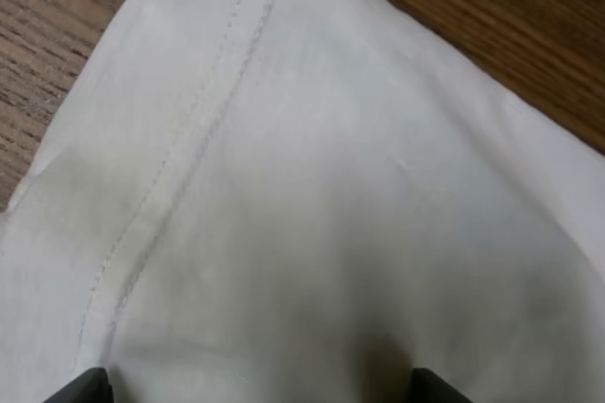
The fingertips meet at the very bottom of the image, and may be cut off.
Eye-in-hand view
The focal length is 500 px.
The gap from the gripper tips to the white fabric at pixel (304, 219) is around 0.036 m.
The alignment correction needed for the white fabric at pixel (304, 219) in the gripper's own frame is 0.009 m right and 0.026 m up.
